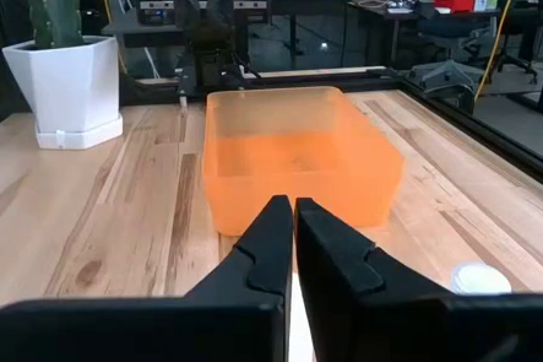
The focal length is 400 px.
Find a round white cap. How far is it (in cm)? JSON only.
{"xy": [477, 279], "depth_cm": 23.4}
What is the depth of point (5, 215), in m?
0.417
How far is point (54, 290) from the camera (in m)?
0.317
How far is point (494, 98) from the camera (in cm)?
307.8
